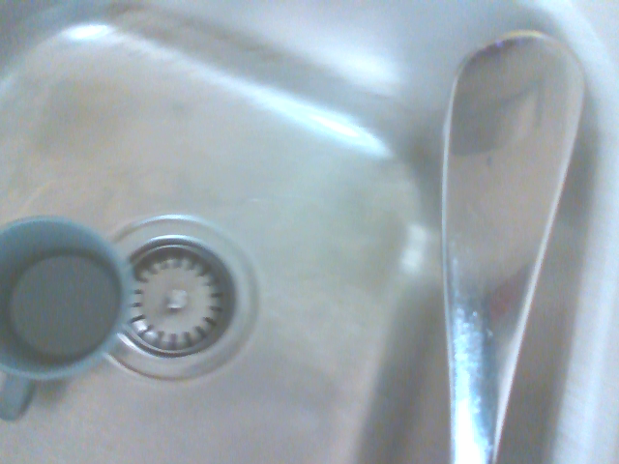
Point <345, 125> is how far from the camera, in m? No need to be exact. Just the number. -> 0.46
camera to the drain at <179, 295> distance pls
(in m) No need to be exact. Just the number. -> 0.41
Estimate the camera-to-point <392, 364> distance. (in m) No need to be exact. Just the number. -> 0.42
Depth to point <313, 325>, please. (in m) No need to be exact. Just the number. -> 0.42
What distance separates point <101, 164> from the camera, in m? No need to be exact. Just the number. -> 0.42
